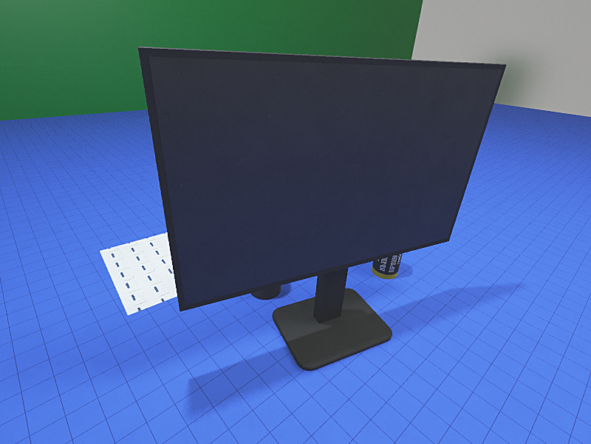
<question>Along the viewing direction, how far away is the monitor located at x=309, y=175?
[A] 84 centimeters
[B] 49 centimeters</question>
<answer>[B]</answer>
<question>In this picture, how far from the camera is the point at x=344, y=328?
[A] 68 centimeters
[B] 20 centimeters
[C] 11 centimeters
[D] 37 centimeters</question>
<answer>[A]</answer>
<question>Roughly how far is the point at x=459, y=76 from the monitor located at x=309, y=175 in the actual scene?
[A] 30 centimeters
[B] 16 centimeters</question>
<answer>[A]</answer>
<question>What's the camera depth reading for the point at x=108, y=266?
[A] 189 centimeters
[B] 84 centimeters
[C] 126 centimeters
[D] 56 centimeters</question>
<answer>[B]</answer>
<question>What distance is the point at x=459, y=76 from the camera at?
[A] 91 centimeters
[B] 53 centimeters</question>
<answer>[B]</answer>
<question>Depth estimate for the point at x=150, y=272, please.
[A] 82 centimeters
[B] 38 centimeters</question>
<answer>[A]</answer>
<question>Which is farther out, the point at x=193, y=339 or the point at x=373, y=271?
[A] the point at x=193, y=339
[B] the point at x=373, y=271</question>
<answer>[B]</answer>
